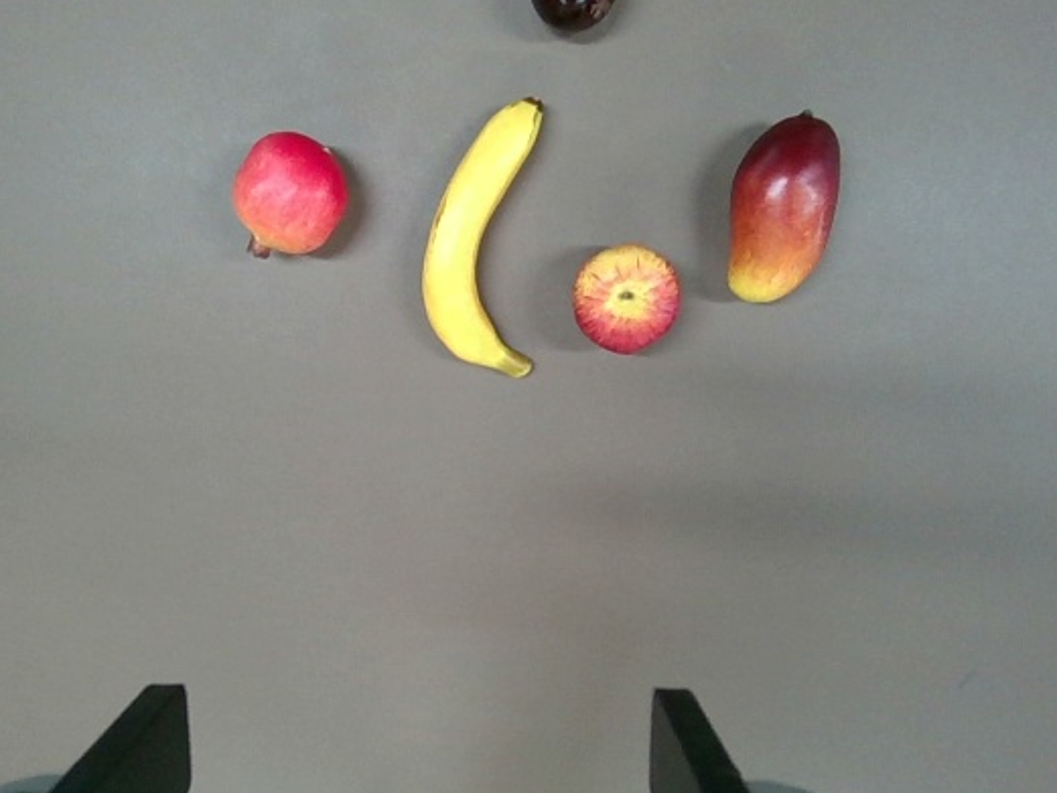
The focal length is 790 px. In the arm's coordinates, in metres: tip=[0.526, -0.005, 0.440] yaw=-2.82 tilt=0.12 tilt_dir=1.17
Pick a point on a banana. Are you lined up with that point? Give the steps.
Banana: pixel (500, 149)
Where the gripper would land: (501, 409)
Gap right in the picture ≈ 0.003 m
Gap up in the picture ≈ 0.184 m
Picture right, in the arm's axes = (cos(yaw), sin(yaw)) = (cos(-2.82), sin(-2.82)) = (-0.949, -0.316)
Picture up, in the arm's axes = (-sin(yaw), cos(yaw)) = (0.316, -0.949)
Move = gap right × picture right + gap up × picture up = 0.003 × (-0.949, -0.316) + 0.184 × (0.316, -0.949) = (0.055, -0.176) m
Target = tip + move = (0.526, -0.005) + (0.055, -0.176) = (0.581, -0.181) m
Length of the move = √(0.055² + (-0.176)²) = 0.184 m
Lined up (within 0.02 m)? 0.184 ≥ 0.02, so no
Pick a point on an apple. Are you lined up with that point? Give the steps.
Apple: pixel (627, 297)
Where the gripper would land: (501, 409)
Gap right in the picture ≈ 0.086 m
Gap up in the picture ≈ 0.084 m
Picture right, in the arm's axes = (cos(yaw), sin(yaw)) = (cos(-2.82), sin(-2.82)) = (-0.949, -0.316)
Picture up, in the arm's axes = (-sin(yaw), cos(yaw)) = (0.316, -0.949)
Move = gap right × picture right + gap up × picture up = 0.086 × (-0.949, -0.316) + 0.084 × (0.316, -0.949) = (-0.055, -0.107) m
Target = tip + move = (0.526, -0.005) + (-0.055, -0.107) = (0.471, -0.112) m
Length of the move = √((-0.055)² + (-0.107)²) = 0.120 m
Lined up (within 0.02 m)? 0.120 ≥ 0.02, so no
